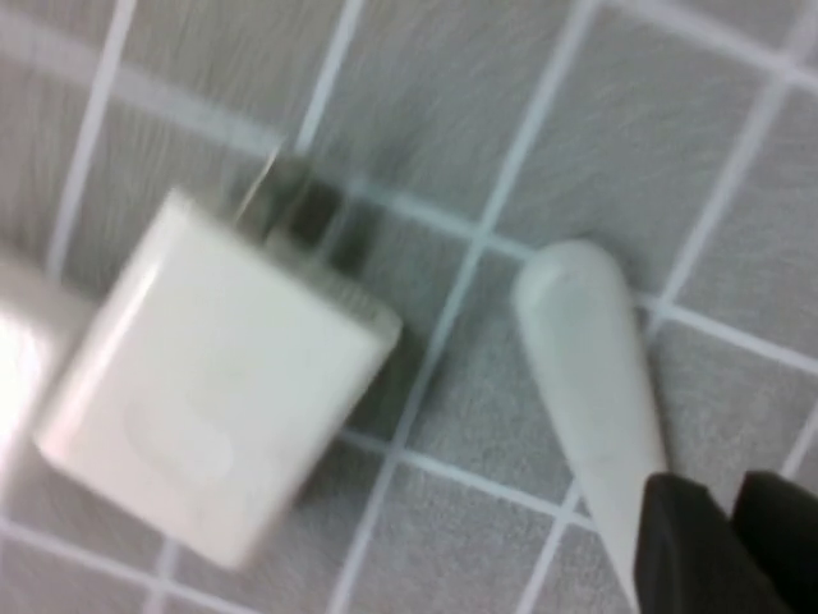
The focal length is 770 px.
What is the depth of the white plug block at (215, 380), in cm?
14.2
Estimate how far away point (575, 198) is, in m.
0.155
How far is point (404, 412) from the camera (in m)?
0.167
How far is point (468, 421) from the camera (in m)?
0.167
